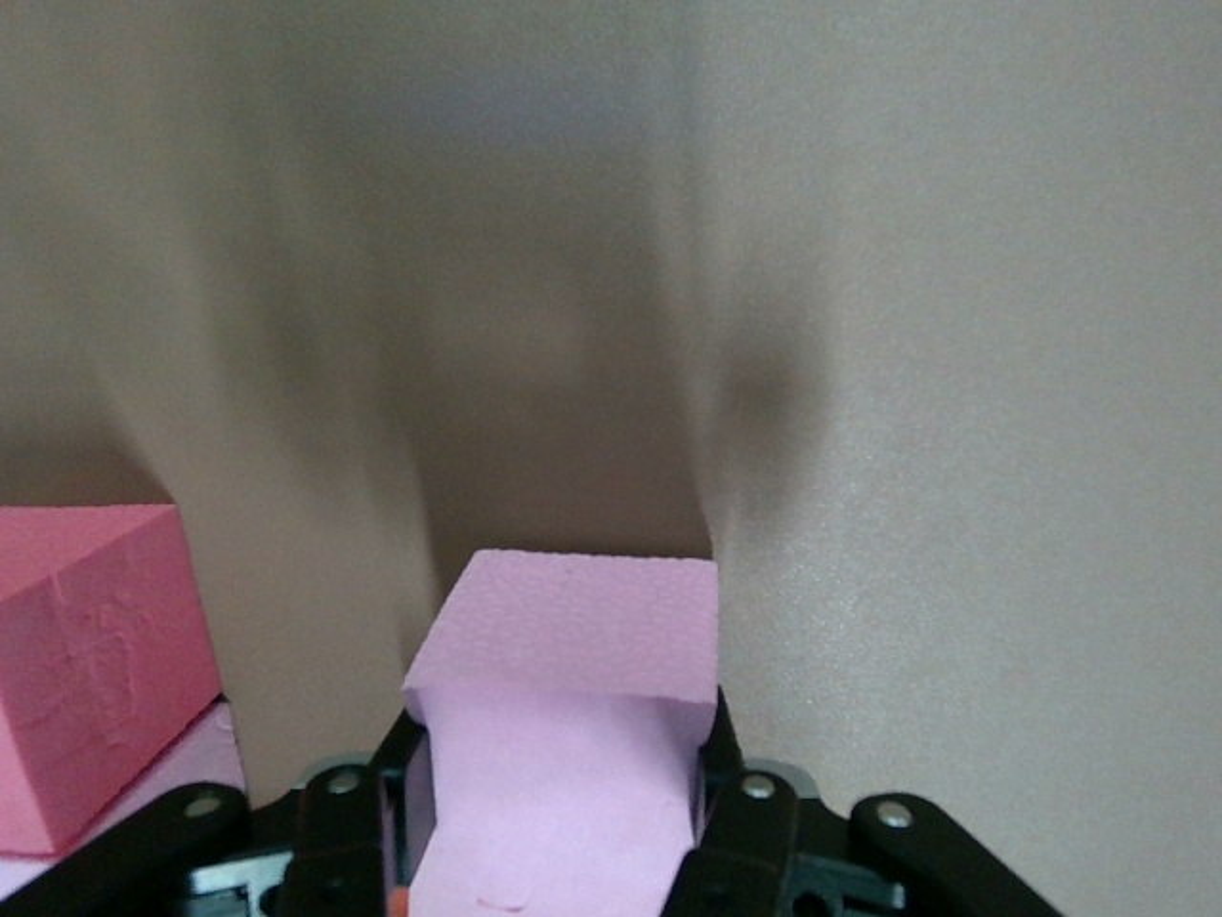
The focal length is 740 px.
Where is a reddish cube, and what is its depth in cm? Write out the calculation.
Location: (86, 669)
Opposite edges: (110, 507), (110, 805)
Apparent size = 805 − 507 = 298 px
Actual size ≈ 7.4 cm
Distance from the camera = focal length × actual size ÷ apparent size = 740 × 7.4 ÷ 298 = 18.4 cm
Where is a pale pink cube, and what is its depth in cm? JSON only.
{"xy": [573, 669], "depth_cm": 13.3}
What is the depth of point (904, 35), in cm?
14.5
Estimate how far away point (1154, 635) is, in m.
0.176
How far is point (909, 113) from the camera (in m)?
0.149
